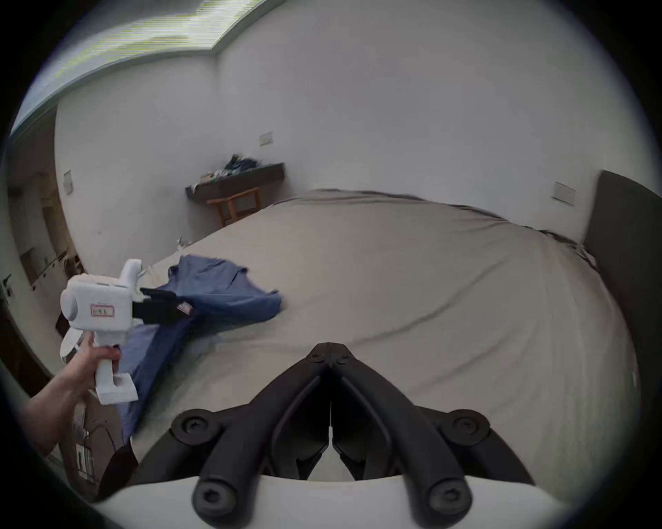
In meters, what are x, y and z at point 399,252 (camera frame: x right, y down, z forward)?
(0.219, -0.038, 0.599)

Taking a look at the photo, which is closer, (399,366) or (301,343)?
(399,366)

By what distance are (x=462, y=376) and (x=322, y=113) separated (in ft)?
5.060

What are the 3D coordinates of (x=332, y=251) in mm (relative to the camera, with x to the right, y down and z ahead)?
(5, -45, 648)

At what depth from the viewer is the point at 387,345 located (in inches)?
13.10

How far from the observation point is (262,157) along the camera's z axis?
1.635m

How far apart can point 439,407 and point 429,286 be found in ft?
0.977

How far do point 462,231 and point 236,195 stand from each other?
55.04 inches

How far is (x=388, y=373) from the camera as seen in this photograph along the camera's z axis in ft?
0.931

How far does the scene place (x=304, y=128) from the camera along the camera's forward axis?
1.251 m

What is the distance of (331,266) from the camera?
569mm

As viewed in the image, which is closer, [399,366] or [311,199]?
[399,366]

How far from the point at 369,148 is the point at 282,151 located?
2.622 feet

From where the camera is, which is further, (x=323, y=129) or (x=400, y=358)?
(x=323, y=129)

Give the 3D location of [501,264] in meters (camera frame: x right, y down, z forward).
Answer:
(0.562, -0.001, 0.485)

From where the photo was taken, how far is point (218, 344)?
35.3 cm

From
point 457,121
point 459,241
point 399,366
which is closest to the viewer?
point 399,366

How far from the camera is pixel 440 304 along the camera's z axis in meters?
0.395

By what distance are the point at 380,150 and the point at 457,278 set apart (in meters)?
0.953

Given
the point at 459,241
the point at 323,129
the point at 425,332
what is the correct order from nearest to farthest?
the point at 425,332
the point at 459,241
the point at 323,129

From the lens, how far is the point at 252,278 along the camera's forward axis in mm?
558

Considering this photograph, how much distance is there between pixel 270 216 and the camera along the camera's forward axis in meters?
1.069

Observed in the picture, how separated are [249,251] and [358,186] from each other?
90.0 cm
